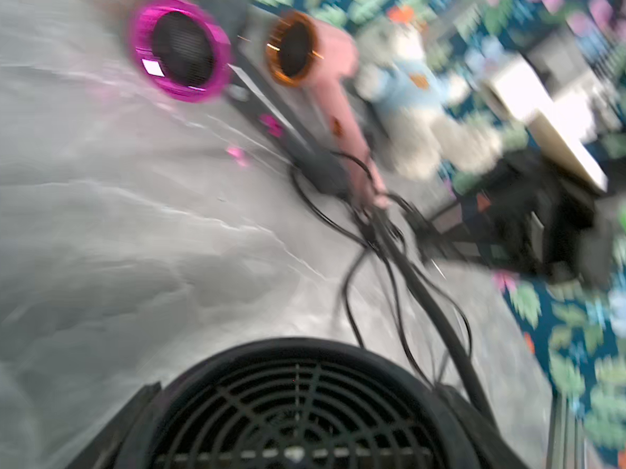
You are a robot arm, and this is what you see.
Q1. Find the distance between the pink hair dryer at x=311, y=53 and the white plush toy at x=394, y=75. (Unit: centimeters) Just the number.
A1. 22.7

